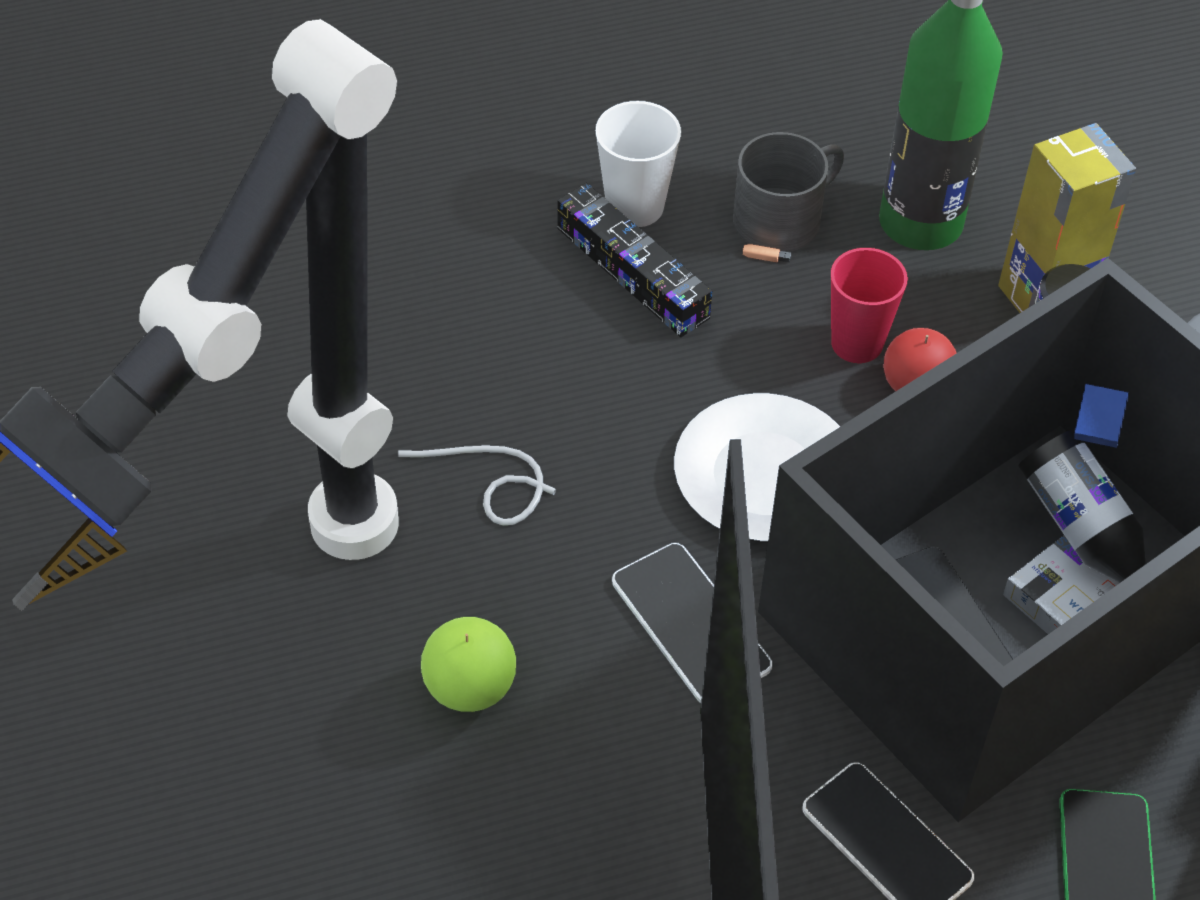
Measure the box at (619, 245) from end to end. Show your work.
Real size ≈ 19.8 cm
Endpoints: (563, 196), (705, 321)
Apparent size = √((705 − 563)² + (321 − 196)²) = 189 px
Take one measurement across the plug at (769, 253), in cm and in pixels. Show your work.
Real size ≈ 4.8 cm
Endpoints: (743, 249), (789, 257)
Apparent size = √((789 − 743)² + (257 − 249)²) = 47 px
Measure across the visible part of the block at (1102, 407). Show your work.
Real size ≈ 4.9 cm
Endpoints: (1095, 442), (1107, 388)
Apparent size = √((1107 − 1095)² + (442 − 388)²) = 55 px
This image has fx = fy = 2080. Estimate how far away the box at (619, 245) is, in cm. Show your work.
Depth = focal length × real size ÷ apparent size = 2080 × 19.8 ÷ 189 = 217.9 cm
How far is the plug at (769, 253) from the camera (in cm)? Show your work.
Depth = focal length × real size ÷ apparent size = 2080 × 4.8 ÷ 47 = 212.4 cm
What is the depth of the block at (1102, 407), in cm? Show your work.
Depth = focal length × real size ÷ apparent size = 2080 × 4.9 ÷ 55 = 185.3 cm
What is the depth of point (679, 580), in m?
1.869
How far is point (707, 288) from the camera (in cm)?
203.4
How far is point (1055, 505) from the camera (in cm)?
183.5
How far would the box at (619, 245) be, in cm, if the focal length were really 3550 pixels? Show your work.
Depth = focal length × real size ÷ apparent size = 3550 × 19.8 ÷ 189 = 371.9 cm
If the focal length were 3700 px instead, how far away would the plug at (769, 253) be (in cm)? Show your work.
Depth = focal length × real size ÷ apparent size = 3700 × 4.8 ÷ 47 = 377.9 cm
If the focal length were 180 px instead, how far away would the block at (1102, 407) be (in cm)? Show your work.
Depth = focal length × real size ÷ apparent size = 180 × 4.9 ÷ 55 = 16.0 cm
